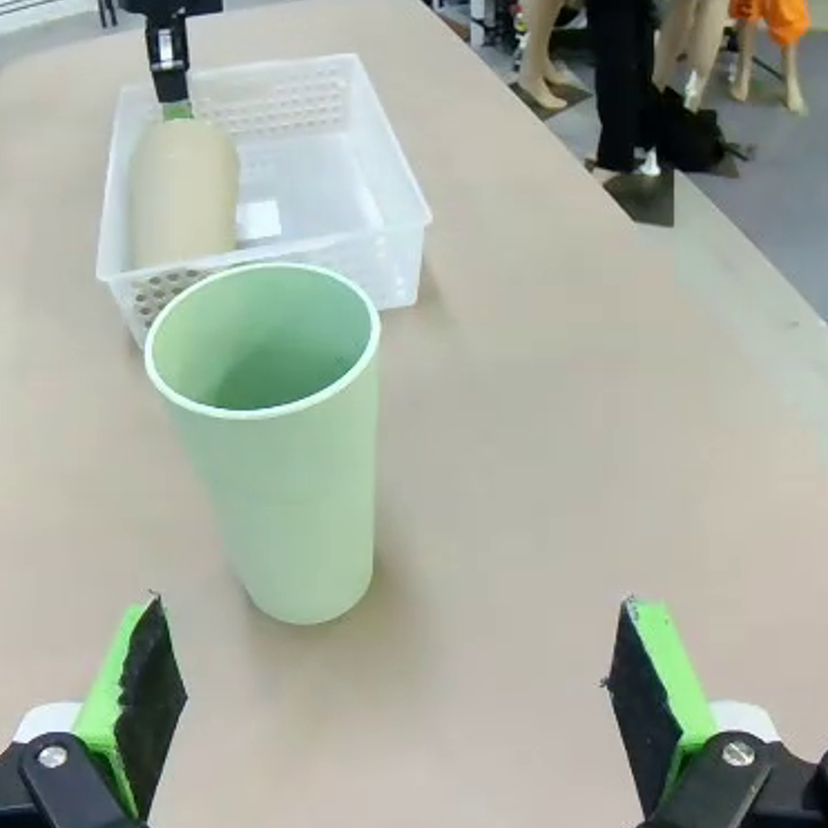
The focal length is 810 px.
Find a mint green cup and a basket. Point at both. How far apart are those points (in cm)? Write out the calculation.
Mint green cup: pixel (262, 358), depth ≈ 34.3 cm
Basket: pixel (331, 199), depth ≈ 65.9 cm
Difference in the image plane ≈ 14.3 cm
Depth difference = 65.9 − 34.3 = 31.6 cm
Straight-line distance = √(difference in the image plane² + depth difference²) = √(14.3² + 31.6²) = 34.7 cm
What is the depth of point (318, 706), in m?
0.351
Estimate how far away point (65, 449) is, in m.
0.470
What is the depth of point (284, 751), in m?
0.335
